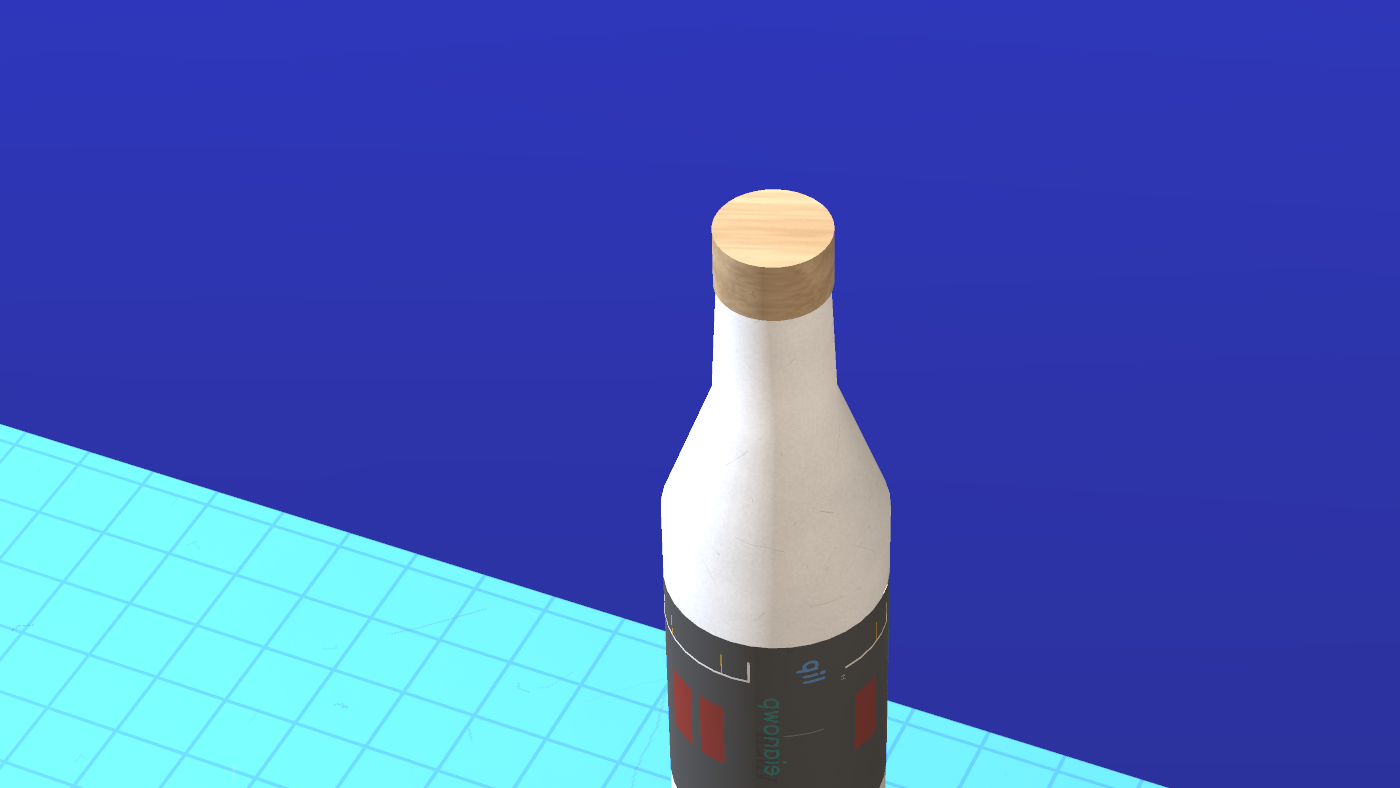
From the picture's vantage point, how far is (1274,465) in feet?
4.75

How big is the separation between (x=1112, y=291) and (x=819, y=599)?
1.669 feet

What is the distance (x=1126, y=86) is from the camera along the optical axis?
4.461 feet

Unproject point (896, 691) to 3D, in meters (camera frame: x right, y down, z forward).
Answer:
(0.087, 0.132, 1.629)

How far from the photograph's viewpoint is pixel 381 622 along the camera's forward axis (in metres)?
1.12

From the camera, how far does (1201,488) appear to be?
1.47m

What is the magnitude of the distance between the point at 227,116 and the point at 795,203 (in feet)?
2.34

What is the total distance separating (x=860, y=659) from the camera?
3.176 ft

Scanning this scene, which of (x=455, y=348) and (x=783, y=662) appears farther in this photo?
(x=455, y=348)

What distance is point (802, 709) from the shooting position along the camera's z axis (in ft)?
3.18

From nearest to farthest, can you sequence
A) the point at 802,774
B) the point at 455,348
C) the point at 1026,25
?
1. the point at 802,774
2. the point at 1026,25
3. the point at 455,348

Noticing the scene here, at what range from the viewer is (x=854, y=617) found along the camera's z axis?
3.135 feet

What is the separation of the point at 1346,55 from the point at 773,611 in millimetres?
458

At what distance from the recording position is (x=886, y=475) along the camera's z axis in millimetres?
1544

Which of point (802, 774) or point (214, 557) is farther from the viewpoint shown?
point (214, 557)

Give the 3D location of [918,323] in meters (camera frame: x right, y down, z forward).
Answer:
(0.088, -0.028, 1.481)

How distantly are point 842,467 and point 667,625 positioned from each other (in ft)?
0.25
